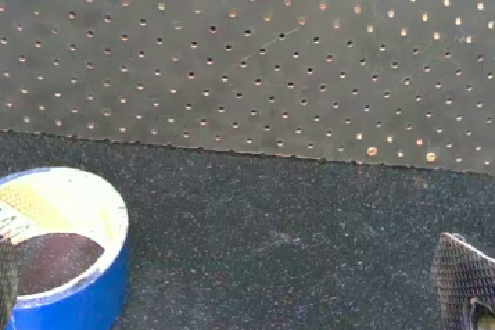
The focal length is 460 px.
Q: Is the tool tip left of the pegboard located at 393,7?
A: yep
Q: how far ahead of the gripper tips is the pegboard located at 393,7 along its axis
[inches] Use a full sentence.
A: Along where the gripper points, the separation between its tips and the pegboard located at 393,7 is 9.9 inches.
Q: Check whether the tape roll located at 45,203 lies right of the TCP.
A: nope
